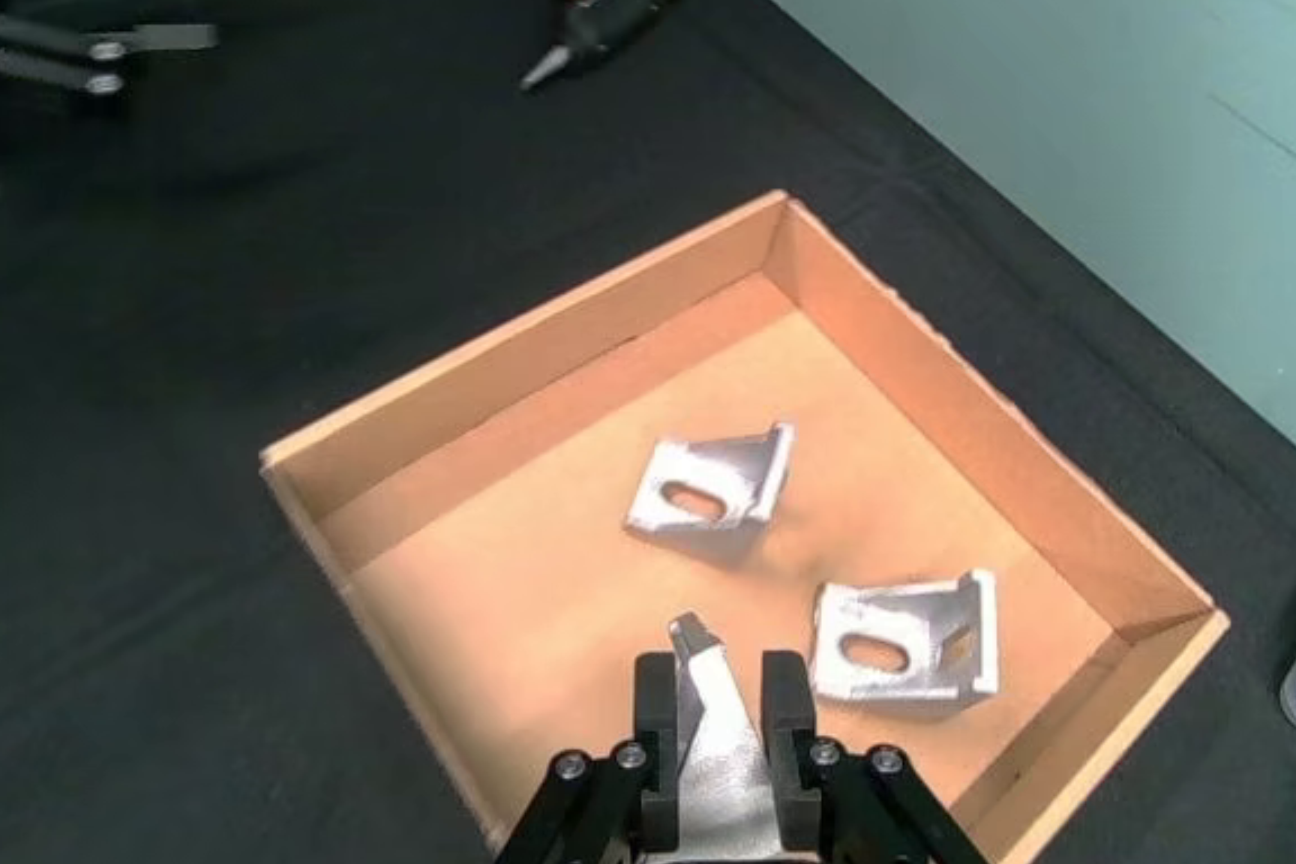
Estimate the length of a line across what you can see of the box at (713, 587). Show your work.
True size ≈ 20.5 cm
Edge pixels: (484, 827), (947, 345)
Apparent size = √((947 − 484)² + (827 − 345)²) = 668 px
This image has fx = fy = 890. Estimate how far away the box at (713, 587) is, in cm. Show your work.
Depth = focal length × true size ÷ apparent size = 890 × 20.5 ÷ 668 = 27.3 cm
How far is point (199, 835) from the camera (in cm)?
22.2
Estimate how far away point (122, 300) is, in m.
0.305
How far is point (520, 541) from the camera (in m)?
0.278
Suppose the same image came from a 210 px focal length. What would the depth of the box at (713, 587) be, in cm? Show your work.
Depth = focal length × true size ÷ apparent size = 210 × 20.5 ÷ 668 = 6.4 cm
